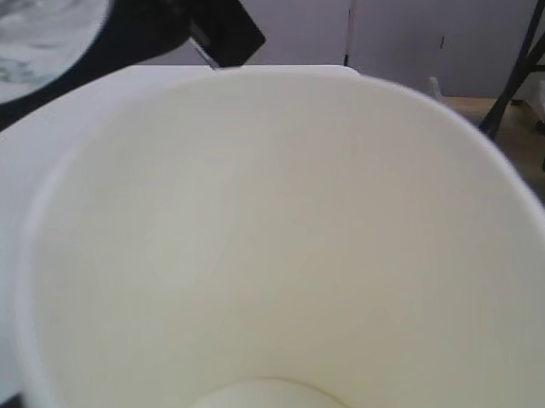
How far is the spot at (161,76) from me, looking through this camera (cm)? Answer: Maybe 58.6 cm.
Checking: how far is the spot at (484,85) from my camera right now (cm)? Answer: Approximately 179.0 cm.
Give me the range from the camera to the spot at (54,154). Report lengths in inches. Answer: Looks like 17.6 in.
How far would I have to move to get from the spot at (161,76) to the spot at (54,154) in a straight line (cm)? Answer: 18.3 cm or so.
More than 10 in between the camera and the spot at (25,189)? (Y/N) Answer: Y
